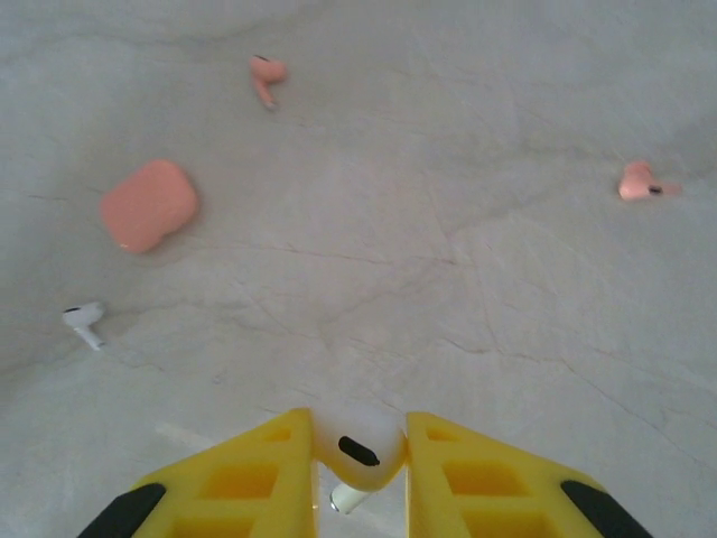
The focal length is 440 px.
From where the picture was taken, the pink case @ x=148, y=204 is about 27.0 cm away.
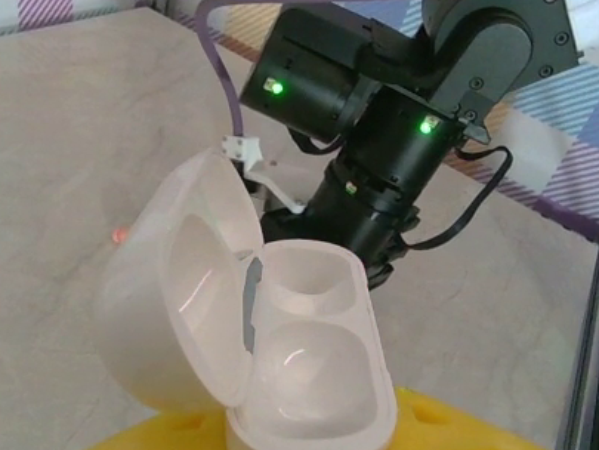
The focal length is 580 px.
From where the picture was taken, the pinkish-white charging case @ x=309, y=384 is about 7.7 cm away.
